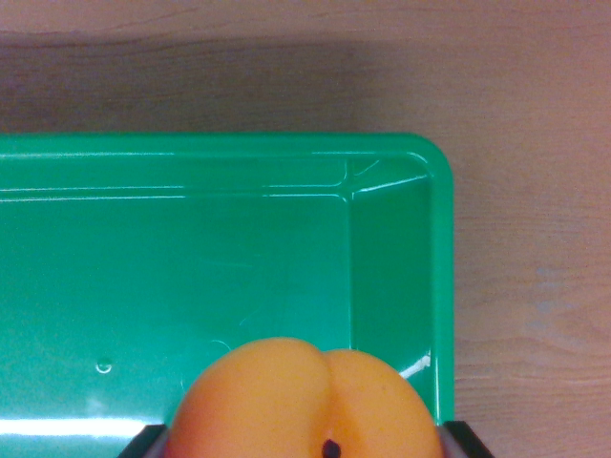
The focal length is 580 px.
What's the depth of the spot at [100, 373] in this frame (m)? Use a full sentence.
The spot at [100, 373] is at a depth of 0.405 metres.
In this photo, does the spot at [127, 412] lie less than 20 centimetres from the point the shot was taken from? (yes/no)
no
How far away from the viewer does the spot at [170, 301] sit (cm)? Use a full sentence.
The spot at [170, 301] has a depth from the camera of 40.6 centimetres.
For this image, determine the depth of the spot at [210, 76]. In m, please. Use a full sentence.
From the viewpoint of this photo, the spot at [210, 76] is 0.395 metres away.
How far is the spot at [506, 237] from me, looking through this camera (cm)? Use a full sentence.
The depth of the spot at [506, 237] is 43.3 centimetres.
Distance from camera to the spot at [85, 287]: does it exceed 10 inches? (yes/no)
yes
